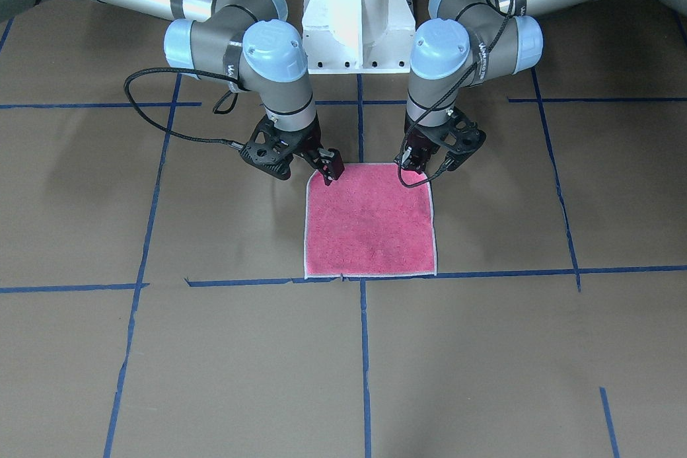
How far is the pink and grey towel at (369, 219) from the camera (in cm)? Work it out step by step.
Edges: (304, 222), (434, 216)
Real size ≈ 24.9 cm
Size in pixels = sqrt((434 - 304)^2 + (222 - 216)^2) = 130 px
Focal length ≈ 460 px
Distance = focal length * real size / size in pixels = 460 * 24.9 / 130 = 88.1 cm
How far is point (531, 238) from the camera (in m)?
0.88
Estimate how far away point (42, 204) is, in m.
0.86
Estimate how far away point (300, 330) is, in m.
0.79
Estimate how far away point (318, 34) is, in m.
1.05
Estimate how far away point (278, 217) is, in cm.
87.7
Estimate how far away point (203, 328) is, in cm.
78.4
